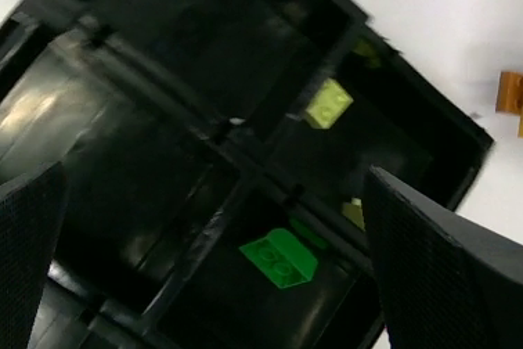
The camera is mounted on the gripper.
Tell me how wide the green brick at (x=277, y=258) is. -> 4.8 cm.
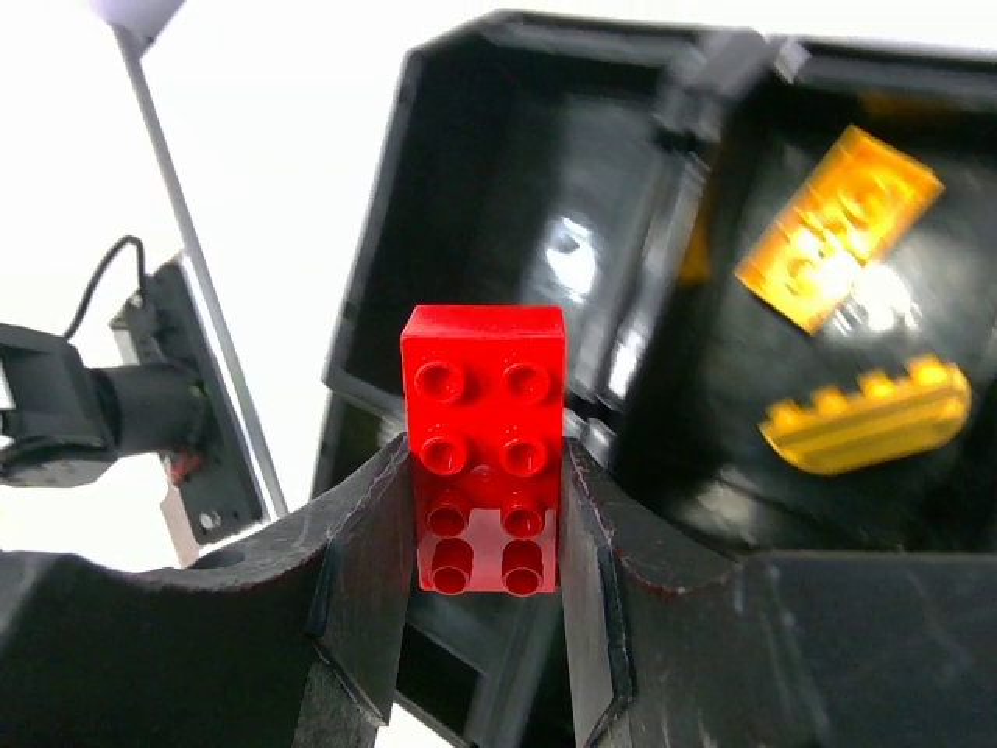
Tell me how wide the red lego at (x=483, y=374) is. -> 3.2 cm.
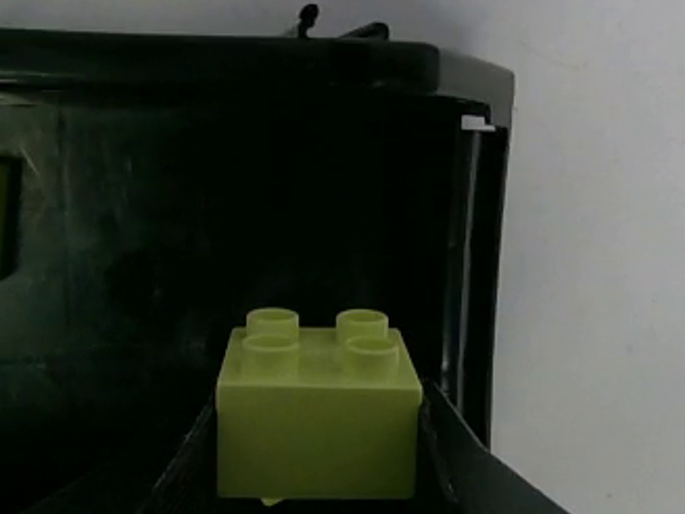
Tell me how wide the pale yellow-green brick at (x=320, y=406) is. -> 3.1 cm.
